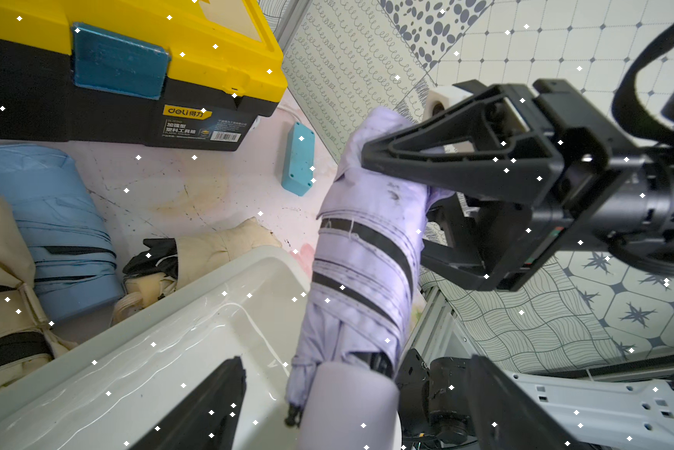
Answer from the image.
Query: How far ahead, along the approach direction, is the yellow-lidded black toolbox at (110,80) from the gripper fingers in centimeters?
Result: 21.5 centimeters
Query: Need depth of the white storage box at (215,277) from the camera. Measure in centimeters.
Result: 19.8 centimeters
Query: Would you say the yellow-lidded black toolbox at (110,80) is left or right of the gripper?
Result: left
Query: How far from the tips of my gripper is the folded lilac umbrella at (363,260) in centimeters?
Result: 3.9 centimeters
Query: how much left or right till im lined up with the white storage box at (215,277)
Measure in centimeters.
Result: 10.6 centimeters to the left
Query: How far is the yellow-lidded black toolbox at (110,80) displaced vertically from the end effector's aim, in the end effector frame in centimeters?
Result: 9.2 centimeters up
